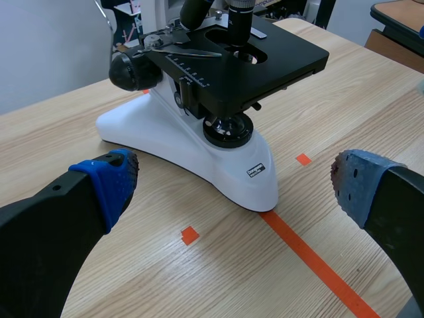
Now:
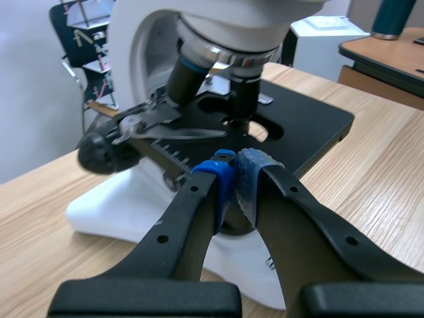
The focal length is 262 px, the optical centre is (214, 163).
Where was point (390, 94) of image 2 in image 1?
[414, 63]
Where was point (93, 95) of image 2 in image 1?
[121, 38]
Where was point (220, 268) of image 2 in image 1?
[211, 174]
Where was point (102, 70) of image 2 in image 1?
[132, 13]
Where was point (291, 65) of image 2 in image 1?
[324, 27]
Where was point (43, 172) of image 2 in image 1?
[77, 94]
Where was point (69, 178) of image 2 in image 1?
[99, 101]
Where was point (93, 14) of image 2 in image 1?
out of view
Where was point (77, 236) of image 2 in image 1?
[103, 145]
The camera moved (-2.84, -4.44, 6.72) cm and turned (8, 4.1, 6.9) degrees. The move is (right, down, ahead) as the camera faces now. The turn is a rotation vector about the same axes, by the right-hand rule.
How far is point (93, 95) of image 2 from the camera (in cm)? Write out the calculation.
Match in image 1: (121, 38)
Lens distortion: small
Corrected for the turn = (121, 38) rotated by (-8, -4.1, -6.9) degrees = (93, 90)
Disparity in y = 90 - 95 = -5 px, too small to triangulate
Estimated depth ≈ 120.6 cm
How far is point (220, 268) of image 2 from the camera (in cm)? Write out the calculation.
Match in image 1: (211, 174)
Lens distortion: small
Corrected for the turn = (211, 174) rotated by (-8, -4.1, -6.9) degrees = (196, 213)
Disparity in y = 213 - 268 = -55 px
Pixels from centre = 213 - 163 = 50 px
Depth = (focal length · move down - pixels from centre · move ahead) / disparity = (262 · (-4.44) - 50 · 6.72) / (-55) = (-1163.28 - 336) / (-55) = -1499.28 / (-55) = 27.3 cm
